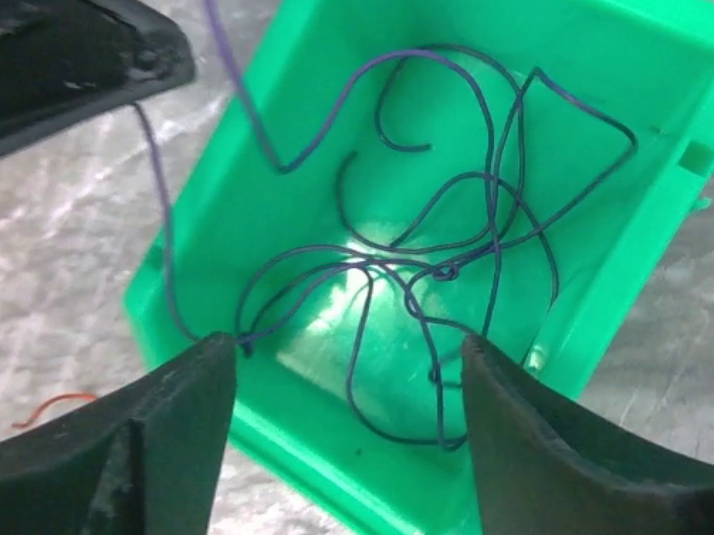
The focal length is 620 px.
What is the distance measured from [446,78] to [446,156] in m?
0.03

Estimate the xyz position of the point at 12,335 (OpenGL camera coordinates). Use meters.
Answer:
(-0.159, -0.031, -0.286)

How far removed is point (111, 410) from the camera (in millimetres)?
95

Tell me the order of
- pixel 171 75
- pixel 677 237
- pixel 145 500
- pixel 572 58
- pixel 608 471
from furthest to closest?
pixel 677 237 → pixel 572 58 → pixel 171 75 → pixel 145 500 → pixel 608 471

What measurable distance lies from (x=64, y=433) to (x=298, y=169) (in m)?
0.14

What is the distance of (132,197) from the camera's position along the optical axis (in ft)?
0.89

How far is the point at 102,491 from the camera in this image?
0.07 meters

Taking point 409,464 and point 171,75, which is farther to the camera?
point 409,464

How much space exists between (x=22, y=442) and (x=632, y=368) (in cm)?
19.5

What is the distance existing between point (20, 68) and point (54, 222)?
0.16m

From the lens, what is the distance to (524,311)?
223mm

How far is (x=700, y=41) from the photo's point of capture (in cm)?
14.2

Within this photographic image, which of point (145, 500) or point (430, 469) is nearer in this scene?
point (145, 500)

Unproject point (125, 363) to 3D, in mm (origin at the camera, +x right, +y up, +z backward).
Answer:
(-100, -42, -269)

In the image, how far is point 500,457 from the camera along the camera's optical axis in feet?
0.33

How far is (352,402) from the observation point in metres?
0.23

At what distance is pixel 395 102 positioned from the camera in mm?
238

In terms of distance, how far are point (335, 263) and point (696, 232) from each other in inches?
5.14

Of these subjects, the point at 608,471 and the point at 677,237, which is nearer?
the point at 608,471

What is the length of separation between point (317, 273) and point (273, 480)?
0.09 metres

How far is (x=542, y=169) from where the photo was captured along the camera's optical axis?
0.22m

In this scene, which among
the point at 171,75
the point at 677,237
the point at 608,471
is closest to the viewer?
the point at 608,471

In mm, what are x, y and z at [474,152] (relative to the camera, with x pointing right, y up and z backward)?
(44, 43, -228)
